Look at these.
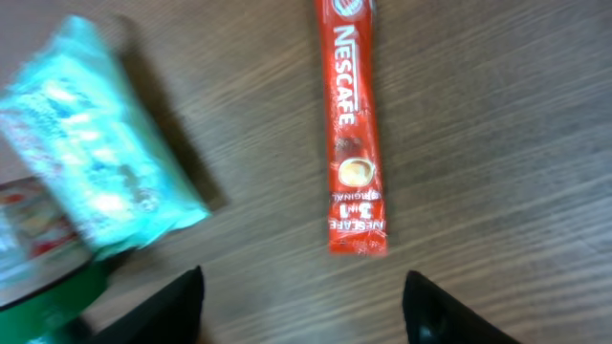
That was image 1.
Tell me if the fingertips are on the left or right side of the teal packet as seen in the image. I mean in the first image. right
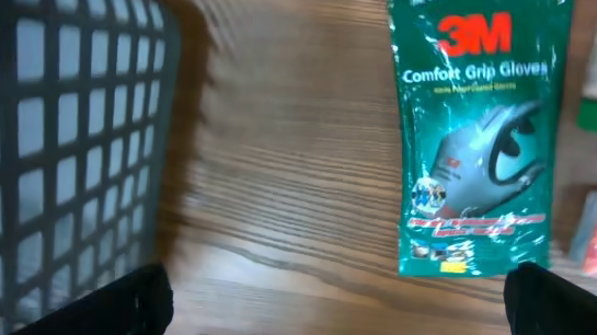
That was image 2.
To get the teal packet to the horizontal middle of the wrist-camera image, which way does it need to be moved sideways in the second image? left
